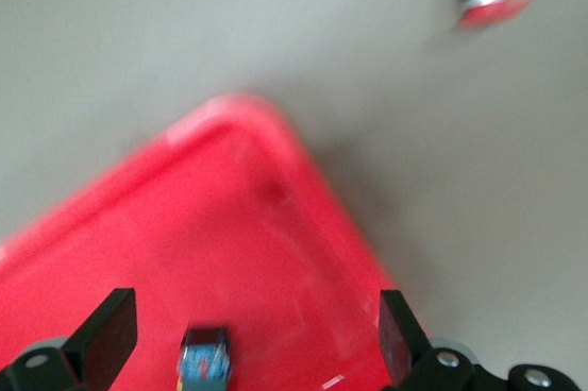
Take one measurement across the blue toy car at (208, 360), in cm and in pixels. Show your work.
Real size: about 3.6 cm
Opposite edges: (180, 360), (230, 360)
Apparent size = 230 - 180 = 50 px
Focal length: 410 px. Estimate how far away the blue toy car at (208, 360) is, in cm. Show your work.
Distance from the camera = focal length * real size / apparent size = 410 * 3.6 / 50 = 29.5 cm
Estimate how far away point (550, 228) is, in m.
0.318
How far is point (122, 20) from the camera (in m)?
0.275
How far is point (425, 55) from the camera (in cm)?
28.7
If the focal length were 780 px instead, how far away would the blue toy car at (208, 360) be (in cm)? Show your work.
Distance from the camera = focal length * real size / apparent size = 780 * 3.6 / 50 = 56.2 cm
